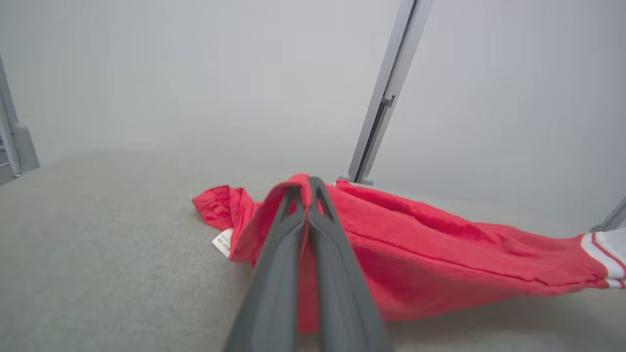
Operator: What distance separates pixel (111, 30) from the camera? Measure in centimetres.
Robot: It's 54.2 centimetres away.
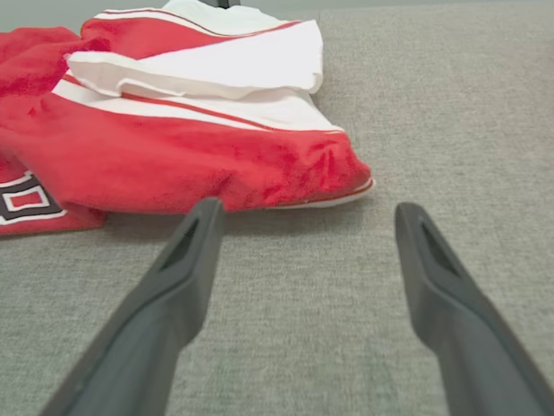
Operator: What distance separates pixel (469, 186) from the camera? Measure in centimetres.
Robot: It's 18.2 centimetres away.
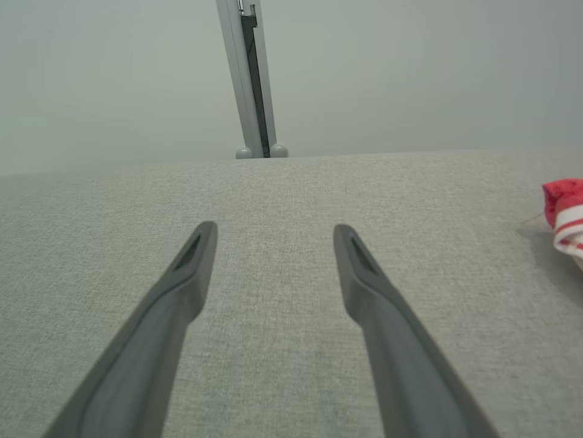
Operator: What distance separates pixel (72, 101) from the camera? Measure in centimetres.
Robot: It's 59.3 centimetres away.
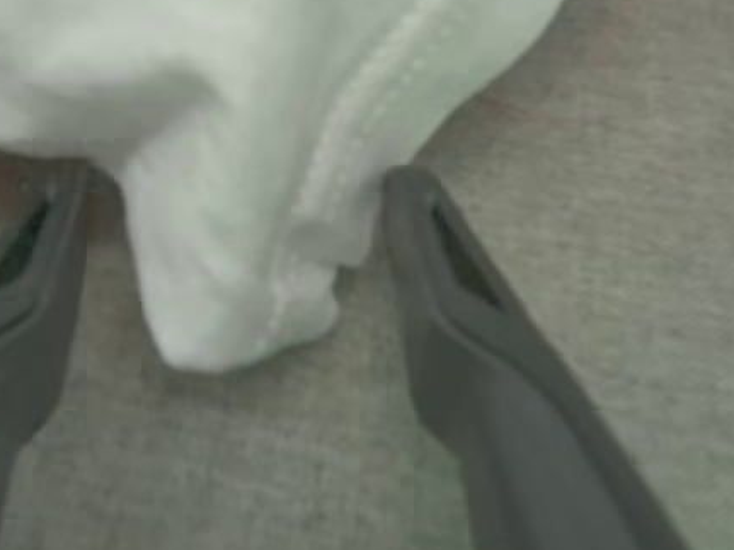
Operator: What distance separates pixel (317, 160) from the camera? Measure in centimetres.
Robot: It's 9.4 centimetres away.
